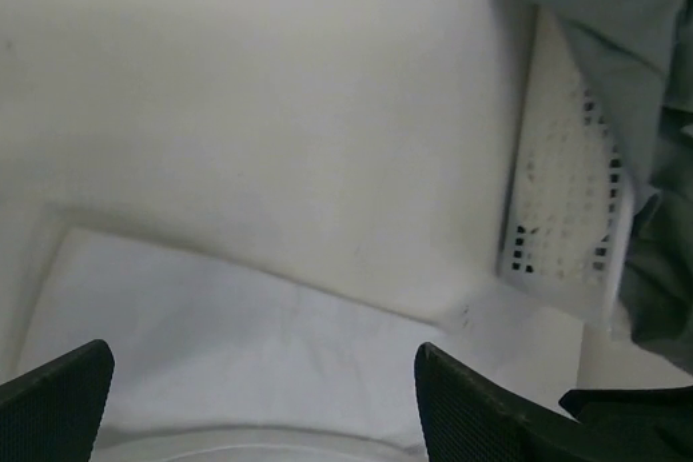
sideways move needed to align with the fabric near (634, 22)?
[A] left 23.0 cm [B] right 23.0 cm
B
Would the fabric near (634, 22) remain out ahead of the end effector after it moves 60 cm forward?
[A] Yes [B] No
B
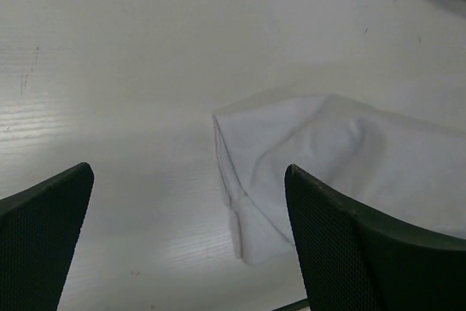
sideways move needed to align with the white garment near (403, 166)?
[A] right 29.7 cm [B] left 29.7 cm
A
Would the white garment near (403, 166) remain out ahead of the end effector after it moves 10 cm forward?
[A] Yes [B] No
A
